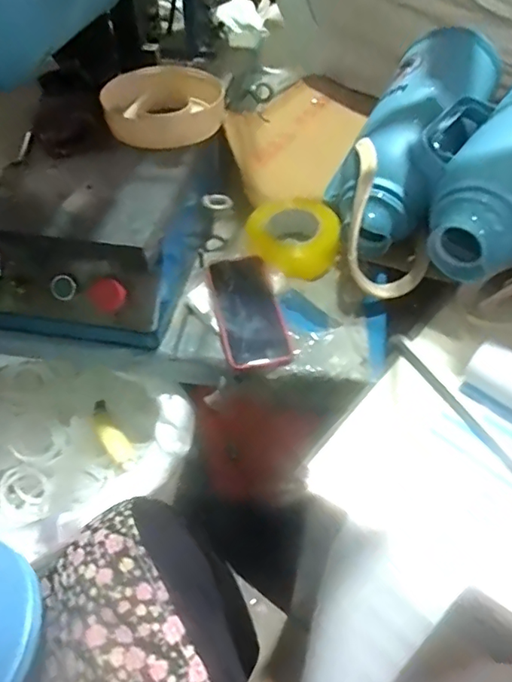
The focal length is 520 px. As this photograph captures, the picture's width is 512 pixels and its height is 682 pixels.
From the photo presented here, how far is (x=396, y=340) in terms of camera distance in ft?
2.055

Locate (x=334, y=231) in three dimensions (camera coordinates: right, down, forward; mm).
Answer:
(108, -151, 717)

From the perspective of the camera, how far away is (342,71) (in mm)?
1097

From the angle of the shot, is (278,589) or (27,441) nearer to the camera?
(27,441)

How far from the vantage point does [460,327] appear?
66.0cm

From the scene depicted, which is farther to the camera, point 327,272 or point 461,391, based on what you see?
point 327,272

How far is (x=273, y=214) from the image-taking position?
2.343 feet

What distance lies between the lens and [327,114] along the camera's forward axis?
1013 millimetres

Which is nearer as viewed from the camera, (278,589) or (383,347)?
(383,347)

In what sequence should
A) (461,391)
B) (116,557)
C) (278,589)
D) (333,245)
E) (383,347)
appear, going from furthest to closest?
(278,589)
(333,245)
(383,347)
(461,391)
(116,557)

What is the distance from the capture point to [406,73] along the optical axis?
29.12 inches

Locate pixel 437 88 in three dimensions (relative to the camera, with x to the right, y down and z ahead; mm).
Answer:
(243, -339, 700)

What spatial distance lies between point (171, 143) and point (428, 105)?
34.6cm

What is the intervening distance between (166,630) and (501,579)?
283 millimetres

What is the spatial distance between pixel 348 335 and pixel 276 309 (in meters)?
0.099

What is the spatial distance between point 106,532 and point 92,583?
0.130ft

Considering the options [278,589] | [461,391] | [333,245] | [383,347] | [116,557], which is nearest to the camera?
[116,557]

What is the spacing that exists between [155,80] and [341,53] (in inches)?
21.43

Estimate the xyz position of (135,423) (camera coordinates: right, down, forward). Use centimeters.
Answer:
(-18.9, 12.9, 81.6)

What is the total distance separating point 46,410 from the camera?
2.426 ft

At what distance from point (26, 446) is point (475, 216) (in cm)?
65.5

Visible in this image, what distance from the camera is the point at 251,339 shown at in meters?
0.638

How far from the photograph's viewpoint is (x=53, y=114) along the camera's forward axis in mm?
677
